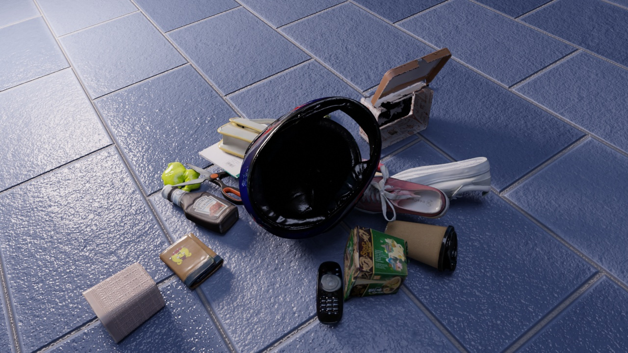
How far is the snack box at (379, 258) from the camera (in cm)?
86.8
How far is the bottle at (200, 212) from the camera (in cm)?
103.7
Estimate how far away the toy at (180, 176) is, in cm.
111.0
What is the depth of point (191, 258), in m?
0.929
